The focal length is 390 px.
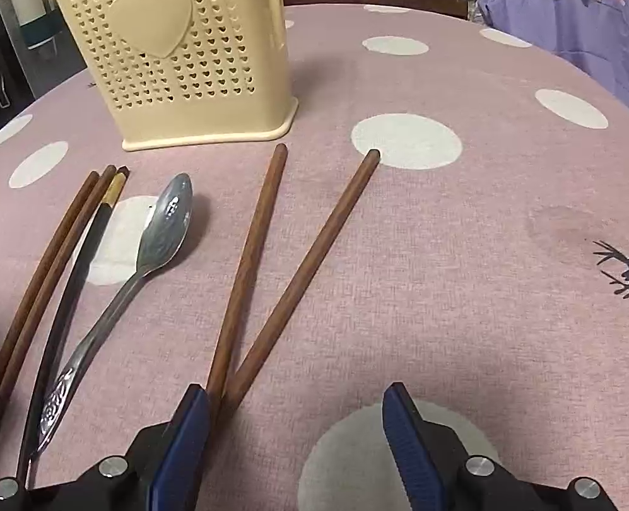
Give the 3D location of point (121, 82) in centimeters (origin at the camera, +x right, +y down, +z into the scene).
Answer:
(-13.0, -12.2, 22.5)

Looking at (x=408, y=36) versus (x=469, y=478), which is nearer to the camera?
(x=469, y=478)

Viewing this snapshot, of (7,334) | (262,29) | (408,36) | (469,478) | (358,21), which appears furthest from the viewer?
(358,21)

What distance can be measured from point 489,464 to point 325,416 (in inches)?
2.66

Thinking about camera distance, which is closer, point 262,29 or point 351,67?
point 262,29

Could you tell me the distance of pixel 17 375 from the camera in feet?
0.479

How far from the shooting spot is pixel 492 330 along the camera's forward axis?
14.4 centimetres

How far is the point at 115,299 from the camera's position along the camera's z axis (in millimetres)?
171

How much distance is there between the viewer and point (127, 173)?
9.62 inches

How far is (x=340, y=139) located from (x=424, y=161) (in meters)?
0.057

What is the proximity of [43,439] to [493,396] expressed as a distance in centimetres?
18.6

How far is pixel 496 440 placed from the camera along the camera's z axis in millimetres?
115

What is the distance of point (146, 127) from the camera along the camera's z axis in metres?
0.255

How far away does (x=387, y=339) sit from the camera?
14.7 centimetres

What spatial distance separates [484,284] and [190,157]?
197 mm

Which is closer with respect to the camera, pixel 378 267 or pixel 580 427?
pixel 580 427

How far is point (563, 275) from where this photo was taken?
0.520 feet

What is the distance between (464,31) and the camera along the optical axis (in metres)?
0.411

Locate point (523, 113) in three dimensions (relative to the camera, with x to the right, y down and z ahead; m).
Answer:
(0.166, -0.116, 0.262)

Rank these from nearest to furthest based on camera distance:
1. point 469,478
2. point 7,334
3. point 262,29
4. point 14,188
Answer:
point 469,478 < point 7,334 < point 262,29 < point 14,188

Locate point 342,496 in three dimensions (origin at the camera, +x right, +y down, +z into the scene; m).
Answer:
(0.010, 0.078, 0.108)

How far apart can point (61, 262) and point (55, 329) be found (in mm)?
50

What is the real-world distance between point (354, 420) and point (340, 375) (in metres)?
0.019
